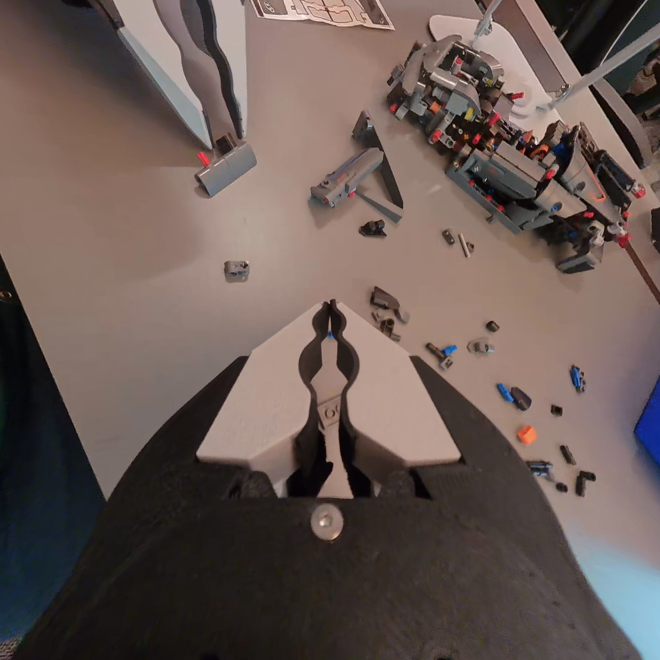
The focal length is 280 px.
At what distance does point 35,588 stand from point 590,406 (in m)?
0.470

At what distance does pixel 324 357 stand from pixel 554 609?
0.156 m

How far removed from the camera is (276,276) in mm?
193

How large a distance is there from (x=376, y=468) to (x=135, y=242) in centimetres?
18.4

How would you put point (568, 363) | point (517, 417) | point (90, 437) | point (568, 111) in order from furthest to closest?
1. point (568, 111)
2. point (568, 363)
3. point (517, 417)
4. point (90, 437)

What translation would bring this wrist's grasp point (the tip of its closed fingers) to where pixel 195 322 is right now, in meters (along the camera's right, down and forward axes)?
(-0.082, 0.010, 0.016)

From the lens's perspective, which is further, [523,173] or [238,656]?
[523,173]

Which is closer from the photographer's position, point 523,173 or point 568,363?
point 523,173

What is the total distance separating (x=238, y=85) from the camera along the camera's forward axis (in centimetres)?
17.9

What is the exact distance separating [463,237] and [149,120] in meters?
0.269

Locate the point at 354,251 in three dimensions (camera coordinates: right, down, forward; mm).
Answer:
(19, -63, 220)

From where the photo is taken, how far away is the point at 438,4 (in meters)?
0.356

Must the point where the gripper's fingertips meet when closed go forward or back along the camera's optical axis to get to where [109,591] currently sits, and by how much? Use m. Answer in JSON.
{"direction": "back", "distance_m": 0.111}

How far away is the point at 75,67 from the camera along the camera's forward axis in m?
0.181

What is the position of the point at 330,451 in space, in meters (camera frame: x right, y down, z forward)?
(0.000, 0.077, 0.176)

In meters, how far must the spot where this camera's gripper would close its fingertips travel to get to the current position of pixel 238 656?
0.130

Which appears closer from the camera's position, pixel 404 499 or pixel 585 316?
pixel 404 499

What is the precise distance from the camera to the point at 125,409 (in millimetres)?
146

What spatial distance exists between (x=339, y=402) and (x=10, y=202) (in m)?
0.217

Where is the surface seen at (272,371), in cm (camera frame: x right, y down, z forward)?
(-1.8, 1.3, 8.8)

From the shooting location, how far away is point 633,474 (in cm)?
26.3

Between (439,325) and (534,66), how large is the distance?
1.544ft

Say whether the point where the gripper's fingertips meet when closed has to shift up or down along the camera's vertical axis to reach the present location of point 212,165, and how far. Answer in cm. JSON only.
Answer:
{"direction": "up", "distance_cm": 9.6}

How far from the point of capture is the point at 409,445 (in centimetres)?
6.7

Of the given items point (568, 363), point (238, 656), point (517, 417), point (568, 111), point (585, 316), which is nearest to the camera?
point (238, 656)

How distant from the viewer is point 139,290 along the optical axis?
16.2 cm

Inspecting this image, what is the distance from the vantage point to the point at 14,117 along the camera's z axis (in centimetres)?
16.2
